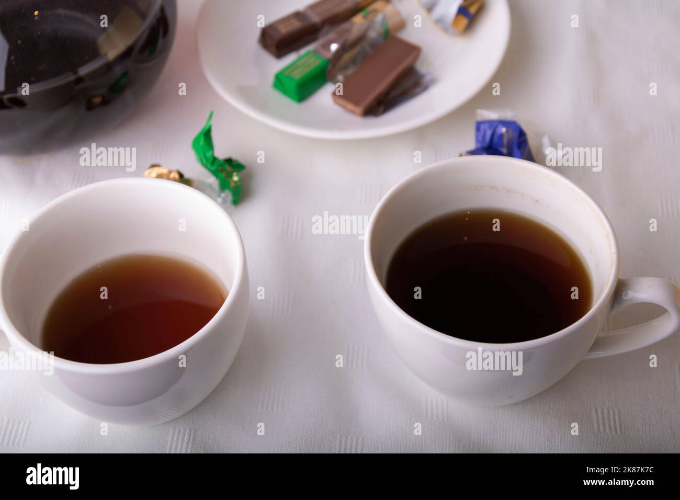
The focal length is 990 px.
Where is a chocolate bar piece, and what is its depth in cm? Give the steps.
Location: (376, 75)
Endpoints: (342, 106), (412, 43)
Size in the image = √((412 - 342)² + (106 - 43)²) = 94 px
True size ≈ 4.6 cm
Distance from the camera = focal length × true size / size in the image = 990 × 4.6 / 94 = 48.4 cm
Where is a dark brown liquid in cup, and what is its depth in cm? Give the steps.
Location: (489, 278)
Endpoints: (389, 268), (591, 288)
Size in the image = √((591 - 389)² + (288 - 268)²) = 203 px
True size ≈ 8.0 cm
Distance from the camera = focal length × true size / size in the image = 990 × 8.0 / 203 = 39.0 cm
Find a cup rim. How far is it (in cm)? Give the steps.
Location: (474, 343)
Endpoints: (366, 237), (616, 275)
Size in the image = √((616 - 366)² + (275 - 237)²) = 253 px
True size ≈ 9.1 cm
Distance from the camera = focal length × true size / size in the image = 990 × 9.1 / 253 = 35.6 cm
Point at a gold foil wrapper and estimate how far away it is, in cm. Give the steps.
Location: (166, 174)
Endpoints: (145, 170), (192, 182)
Size in the image = √((192 - 145)² + (182 - 170)²) = 49 px
True size ≈ 2.2 cm
Distance from the camera = focal length × true size / size in the image = 990 × 2.2 / 49 = 44.4 cm
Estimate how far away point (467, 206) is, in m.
0.403
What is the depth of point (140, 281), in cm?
40.2
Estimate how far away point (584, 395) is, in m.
0.392
